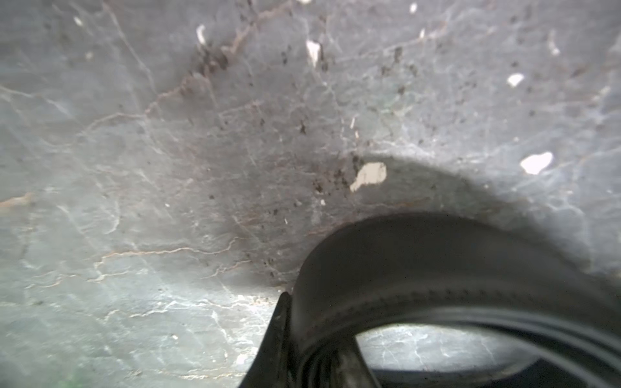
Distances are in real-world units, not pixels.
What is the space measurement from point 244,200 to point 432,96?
66 millimetres

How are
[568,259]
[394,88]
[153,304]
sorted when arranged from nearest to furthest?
[394,88], [568,259], [153,304]

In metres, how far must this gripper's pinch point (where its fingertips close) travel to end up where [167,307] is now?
0.070

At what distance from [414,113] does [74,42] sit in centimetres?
9.7

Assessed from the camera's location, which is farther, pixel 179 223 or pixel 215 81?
pixel 179 223

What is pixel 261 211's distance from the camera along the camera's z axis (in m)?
0.079

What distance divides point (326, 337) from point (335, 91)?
6.4 cm

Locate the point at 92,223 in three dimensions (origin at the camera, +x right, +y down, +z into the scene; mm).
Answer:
(-86, 13, 86)

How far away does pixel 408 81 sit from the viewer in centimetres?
6.0

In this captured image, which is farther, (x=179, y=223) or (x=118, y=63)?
(x=179, y=223)

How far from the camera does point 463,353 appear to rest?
106mm

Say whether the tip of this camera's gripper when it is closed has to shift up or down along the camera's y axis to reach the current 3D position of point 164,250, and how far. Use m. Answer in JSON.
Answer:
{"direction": "up", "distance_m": 0.026}

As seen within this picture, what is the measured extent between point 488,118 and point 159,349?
0.179 metres

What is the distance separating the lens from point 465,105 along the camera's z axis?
61 mm

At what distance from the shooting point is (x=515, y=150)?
0.214ft

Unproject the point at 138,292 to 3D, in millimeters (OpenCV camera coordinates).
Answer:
(-80, 46, 102)

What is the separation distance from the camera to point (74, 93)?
2.60 inches

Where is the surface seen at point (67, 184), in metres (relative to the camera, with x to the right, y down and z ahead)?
(-0.089, -0.001, 0.080)

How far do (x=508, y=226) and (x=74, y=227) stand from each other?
6.50 inches

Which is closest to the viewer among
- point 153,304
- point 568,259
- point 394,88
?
point 394,88

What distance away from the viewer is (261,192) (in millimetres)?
76

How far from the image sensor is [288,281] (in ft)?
0.305

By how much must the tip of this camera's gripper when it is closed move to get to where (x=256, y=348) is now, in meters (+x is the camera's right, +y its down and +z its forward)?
(-0.028, 0.029, 0.020)

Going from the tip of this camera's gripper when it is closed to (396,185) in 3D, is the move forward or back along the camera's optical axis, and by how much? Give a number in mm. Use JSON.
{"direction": "back", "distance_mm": 23}

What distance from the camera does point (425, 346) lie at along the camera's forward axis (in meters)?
0.106

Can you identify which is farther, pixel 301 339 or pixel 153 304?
pixel 153 304

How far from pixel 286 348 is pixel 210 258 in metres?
0.045
